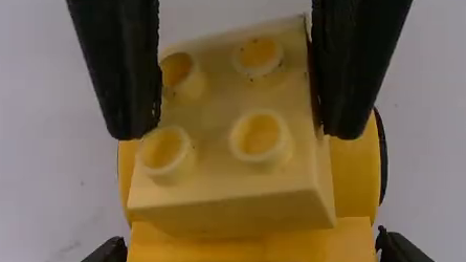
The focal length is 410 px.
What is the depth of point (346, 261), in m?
0.082
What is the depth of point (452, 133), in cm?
12.3
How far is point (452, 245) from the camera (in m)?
0.104
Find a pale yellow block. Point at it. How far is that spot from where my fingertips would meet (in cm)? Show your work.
Where the fingertips would meet: at (255, 258), depth: about 9.5 cm
Pale yellow block: at (213, 190), depth: about 6.8 cm
Forward = object depth - fingertip depth = 6.8 - 9.5 = -2.7 cm
Right of the fingertips: about -0.7 cm
Down from the fingertips: about -2.1 cm
Total distance = sqrt(forward^2 + right^2 + down^2) = sqrt((-2.7)^2 + (-0.7)^2 + (-2.1)^2) = 3.5 cm
